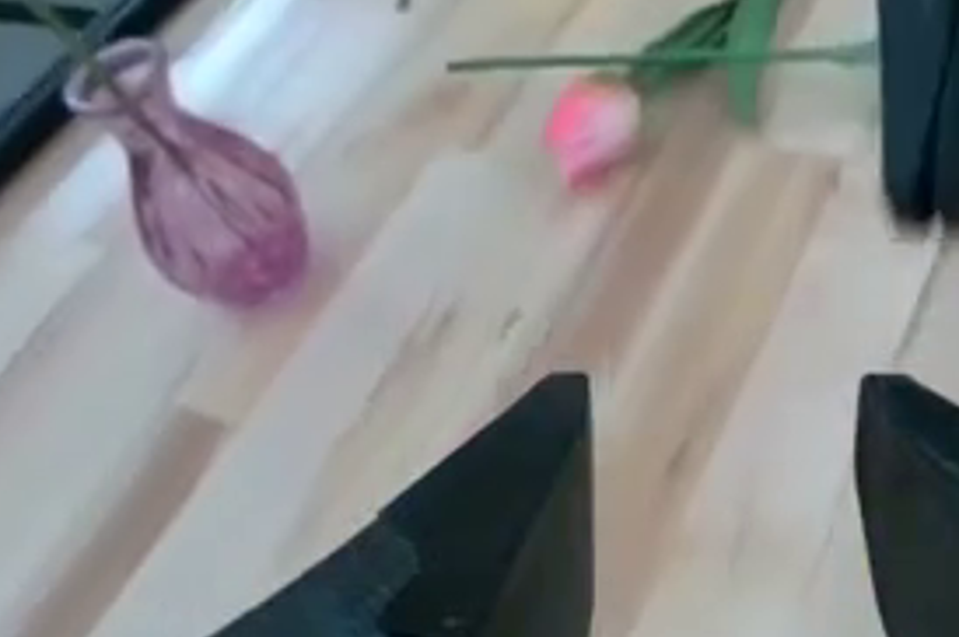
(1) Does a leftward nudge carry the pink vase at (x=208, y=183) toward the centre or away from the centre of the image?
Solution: away from the centre
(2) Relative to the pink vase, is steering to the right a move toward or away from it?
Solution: away from
